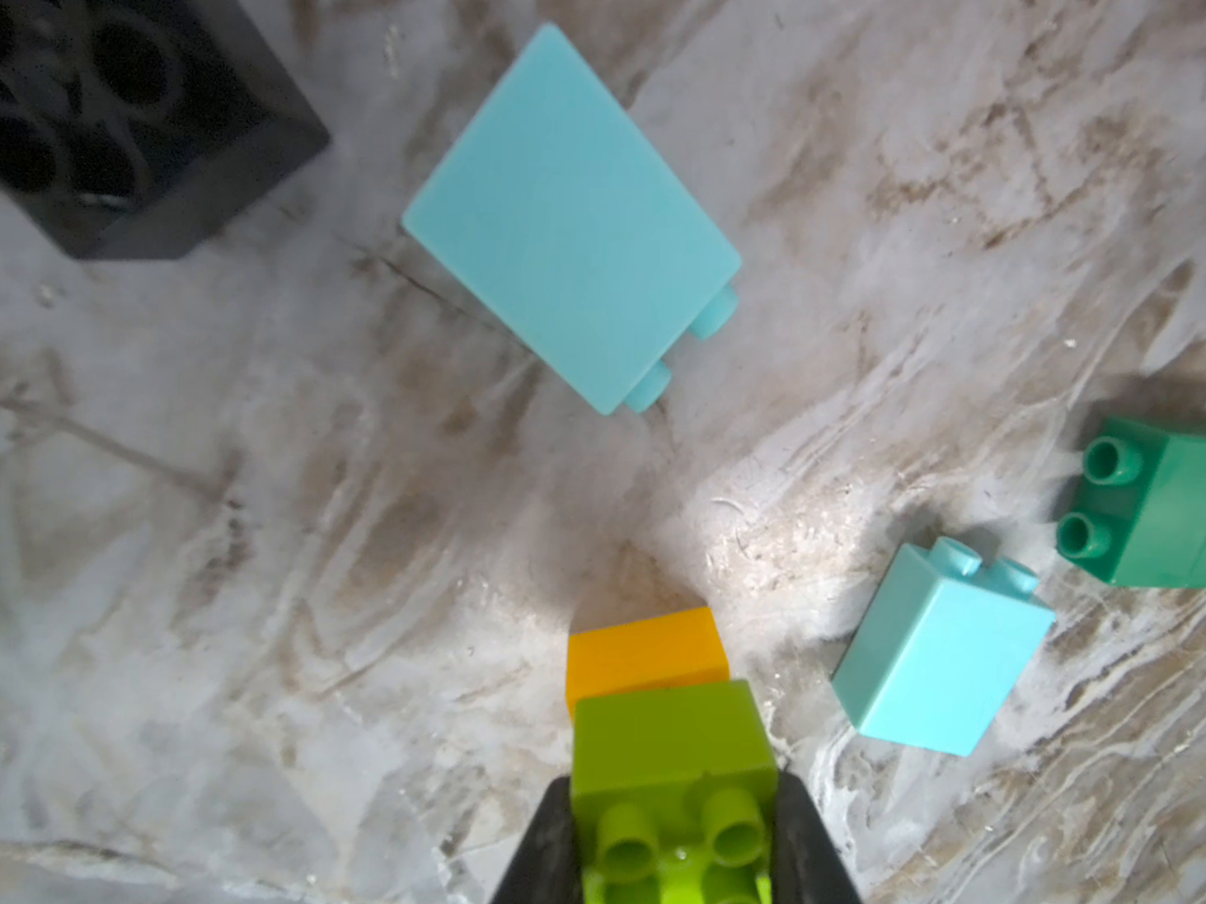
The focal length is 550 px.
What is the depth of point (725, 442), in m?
0.110
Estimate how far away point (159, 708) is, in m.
0.113
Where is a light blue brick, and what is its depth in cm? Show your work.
Location: (953, 627)
Opposite edges: (895, 740), (985, 567)
Size in the image = √((985 - 895)² + (740 - 567)²) = 195 px
Real size ≈ 4.1 cm
Depth = focal length × real size / size in the image = 550 × 4.1 / 195 = 11.6 cm
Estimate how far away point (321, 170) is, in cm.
8.5
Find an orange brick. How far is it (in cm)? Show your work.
Location: (667, 651)
Opposite edges: (567, 676), (720, 641)
Size in the image = √((720 - 567)² + (676 - 641)²) = 157 px
Real size ≈ 3.0 cm
Depth = focal length × real size / size in the image = 550 × 3.0 / 157 = 10.5 cm
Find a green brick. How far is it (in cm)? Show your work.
Location: (1189, 494)
Opposite edges: (1182, 587), (1196, 424)
Size in the image = √((1196 - 1182)² + (587 - 424)²) = 164 px
Real size ≈ 3.5 cm
Depth = focal length × real size / size in the image = 550 × 3.5 / 164 = 11.7 cm
